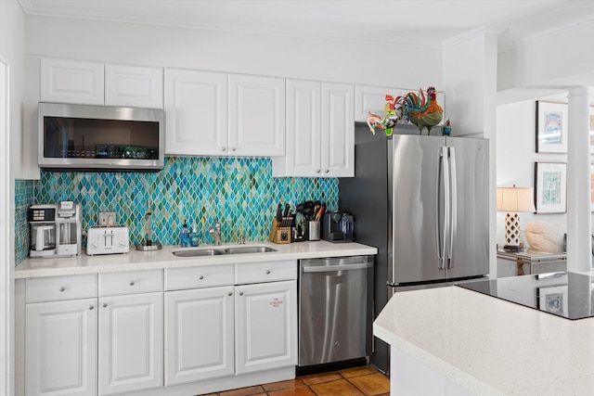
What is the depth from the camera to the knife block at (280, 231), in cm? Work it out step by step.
Opposite edges: (275, 216), (275, 243)
Actual size across the line of sight ≈ 20.8 cm
Size in the image = 243 − 216 = 27 px
Focal length ≈ 480 px
Depth = focal length × actual size / size in the image = 480 × 20.8 / 27 = 369.8 cm
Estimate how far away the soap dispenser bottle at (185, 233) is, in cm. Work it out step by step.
Opposite edges: (184, 220), (186, 247)
Actual size across the line of sight ≈ 20.0 cm
Size in the image = √((186 − 184)² + (247 − 220)²) = 27 px
Depth = focal length × actual size / size in the image = 480 × 20.0 / 27 = 355.6 cm
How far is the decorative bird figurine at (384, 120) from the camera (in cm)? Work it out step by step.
Opposite edges: (386, 94), (386, 135)
Actual size across the line of sight ≈ 30.1 cm
Size in the image = 135 − 94 = 41 px
Depth = focal length × actual size / size in the image = 480 × 30.1 / 41 = 352.4 cm
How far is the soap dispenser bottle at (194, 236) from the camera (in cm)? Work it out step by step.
Opposite edges: (194, 222), (194, 246)
Actual size across the line of sight ≈ 18.0 cm
Size in the image = 246 − 222 = 24 px
Depth = focal length × actual size / size in the image = 480 × 18.0 / 24 = 360.0 cm
